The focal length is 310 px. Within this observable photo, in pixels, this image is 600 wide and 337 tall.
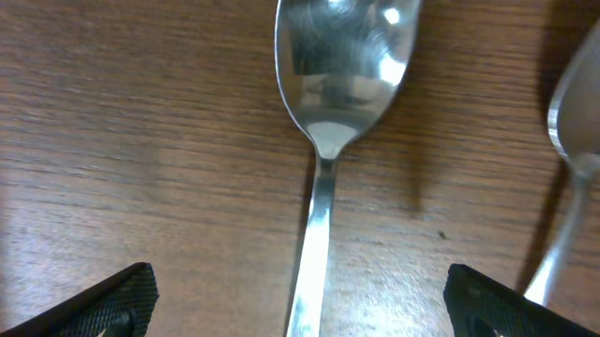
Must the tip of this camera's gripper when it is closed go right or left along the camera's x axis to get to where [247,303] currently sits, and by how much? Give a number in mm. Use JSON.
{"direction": "left", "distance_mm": 21}

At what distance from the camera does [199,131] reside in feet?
0.37

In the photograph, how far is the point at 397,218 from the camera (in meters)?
0.12

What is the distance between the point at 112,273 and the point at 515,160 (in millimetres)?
167

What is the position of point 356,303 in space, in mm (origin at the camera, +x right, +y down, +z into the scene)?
(25, 57, 125)

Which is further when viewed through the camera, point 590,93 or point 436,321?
point 436,321

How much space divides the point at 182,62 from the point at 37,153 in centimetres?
7.1

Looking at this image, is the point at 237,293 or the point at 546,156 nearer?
the point at 546,156

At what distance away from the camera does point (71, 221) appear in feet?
0.41

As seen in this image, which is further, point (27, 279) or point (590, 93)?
point (27, 279)

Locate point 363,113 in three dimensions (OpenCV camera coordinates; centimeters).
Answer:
(2.1, -1.7, 9.7)

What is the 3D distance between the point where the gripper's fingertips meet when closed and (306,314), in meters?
0.04

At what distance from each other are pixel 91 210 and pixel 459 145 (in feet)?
0.48

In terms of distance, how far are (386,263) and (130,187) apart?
106 millimetres

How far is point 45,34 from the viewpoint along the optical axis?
10.9 cm

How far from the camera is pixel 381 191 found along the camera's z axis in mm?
114

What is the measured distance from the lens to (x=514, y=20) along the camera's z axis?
0.10m

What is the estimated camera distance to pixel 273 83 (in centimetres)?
10.8

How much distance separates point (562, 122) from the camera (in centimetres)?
9.7

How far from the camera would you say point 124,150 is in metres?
0.12

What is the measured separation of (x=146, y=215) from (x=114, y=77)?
0.06 m

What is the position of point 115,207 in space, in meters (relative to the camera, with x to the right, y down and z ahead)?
(-0.074, 0.016, 0.123)

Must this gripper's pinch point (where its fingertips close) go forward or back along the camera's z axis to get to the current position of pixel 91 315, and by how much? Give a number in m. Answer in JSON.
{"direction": "back", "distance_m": 0.028}

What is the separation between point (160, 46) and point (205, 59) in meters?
0.02

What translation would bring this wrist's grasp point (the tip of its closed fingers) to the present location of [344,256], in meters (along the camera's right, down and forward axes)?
(0.019, 0.001, 0.026)
